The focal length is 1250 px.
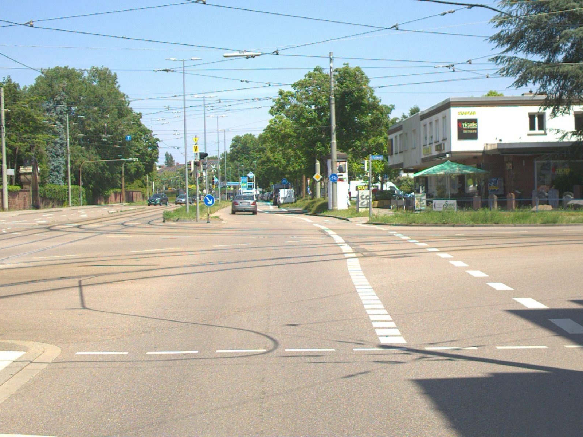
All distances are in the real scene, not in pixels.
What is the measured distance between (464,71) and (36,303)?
25.3 metres

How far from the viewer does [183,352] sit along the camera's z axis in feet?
39.2

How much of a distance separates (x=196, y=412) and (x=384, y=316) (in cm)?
642

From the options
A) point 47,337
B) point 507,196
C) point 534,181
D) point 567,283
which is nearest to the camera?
point 47,337

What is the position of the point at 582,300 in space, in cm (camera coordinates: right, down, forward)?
(395, 111, 1700)

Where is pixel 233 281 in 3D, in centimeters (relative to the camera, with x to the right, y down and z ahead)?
(-98, 106, 2100)

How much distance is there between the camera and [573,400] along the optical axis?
9208mm

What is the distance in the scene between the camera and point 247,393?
375 inches

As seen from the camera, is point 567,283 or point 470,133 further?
point 470,133

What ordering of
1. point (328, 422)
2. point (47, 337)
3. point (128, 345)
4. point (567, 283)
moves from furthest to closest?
point (567, 283), point (47, 337), point (128, 345), point (328, 422)

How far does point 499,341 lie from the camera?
12.6m

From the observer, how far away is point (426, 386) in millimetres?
9810

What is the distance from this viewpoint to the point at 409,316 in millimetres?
15028

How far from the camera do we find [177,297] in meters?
17.9

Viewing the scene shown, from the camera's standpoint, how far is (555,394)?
374 inches

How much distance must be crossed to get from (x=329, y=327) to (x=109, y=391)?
4551mm

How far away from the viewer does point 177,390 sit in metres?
9.74

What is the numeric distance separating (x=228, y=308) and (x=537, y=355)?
5.63 m

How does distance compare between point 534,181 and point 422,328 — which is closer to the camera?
point 422,328

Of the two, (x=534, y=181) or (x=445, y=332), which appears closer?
(x=445, y=332)

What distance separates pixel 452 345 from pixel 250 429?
4.53 m

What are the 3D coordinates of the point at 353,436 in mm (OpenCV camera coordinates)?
(402, 1399, 8070)

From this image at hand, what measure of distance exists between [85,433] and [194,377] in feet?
7.81
